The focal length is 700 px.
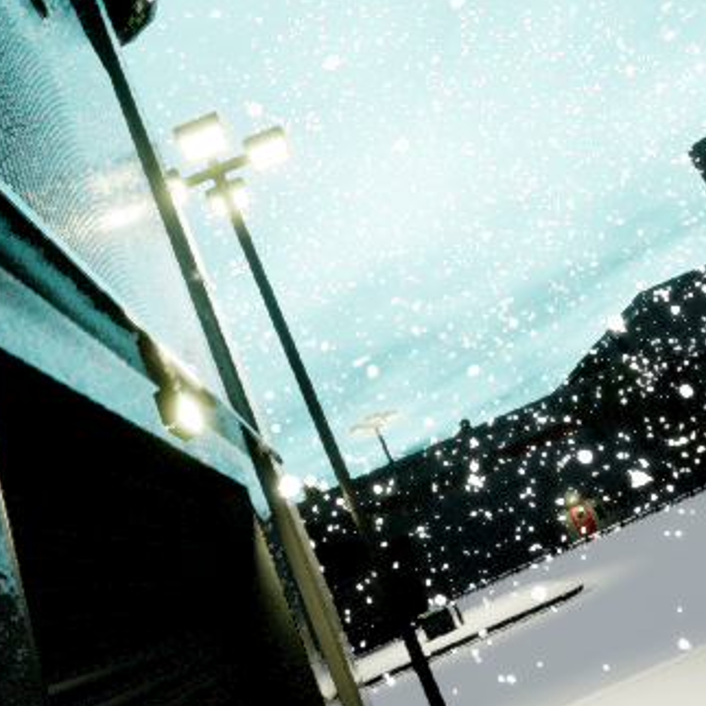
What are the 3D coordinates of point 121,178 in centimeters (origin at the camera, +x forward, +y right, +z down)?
(728, -248, -187)

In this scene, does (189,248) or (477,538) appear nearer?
(189,248)

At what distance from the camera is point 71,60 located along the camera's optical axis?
718 cm

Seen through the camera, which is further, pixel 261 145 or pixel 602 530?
pixel 602 530

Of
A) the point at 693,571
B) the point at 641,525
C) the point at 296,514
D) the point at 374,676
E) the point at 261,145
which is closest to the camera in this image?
the point at 296,514

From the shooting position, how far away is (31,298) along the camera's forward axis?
3211 mm

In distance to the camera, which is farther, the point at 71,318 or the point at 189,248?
the point at 189,248

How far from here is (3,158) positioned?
11.9 feet

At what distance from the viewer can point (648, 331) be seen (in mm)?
63328

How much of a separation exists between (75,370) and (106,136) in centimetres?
486

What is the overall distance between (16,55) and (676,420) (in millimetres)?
68913

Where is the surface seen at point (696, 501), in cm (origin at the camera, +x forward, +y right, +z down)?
(4724, 2236, 964)

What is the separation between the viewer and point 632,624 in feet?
59.3

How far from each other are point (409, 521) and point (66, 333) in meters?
54.3

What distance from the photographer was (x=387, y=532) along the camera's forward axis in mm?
55650

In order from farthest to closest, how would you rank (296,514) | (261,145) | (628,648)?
(628,648) > (261,145) > (296,514)

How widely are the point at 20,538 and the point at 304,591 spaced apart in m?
5.24

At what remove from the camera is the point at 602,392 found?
189 ft

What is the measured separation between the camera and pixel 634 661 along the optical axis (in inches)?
570

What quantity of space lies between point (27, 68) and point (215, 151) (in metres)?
5.67

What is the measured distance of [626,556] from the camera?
33.4 metres

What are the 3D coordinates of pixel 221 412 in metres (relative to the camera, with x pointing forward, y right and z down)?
(6.15, -1.17, 0.51)

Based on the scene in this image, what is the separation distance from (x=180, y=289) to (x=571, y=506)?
172 ft
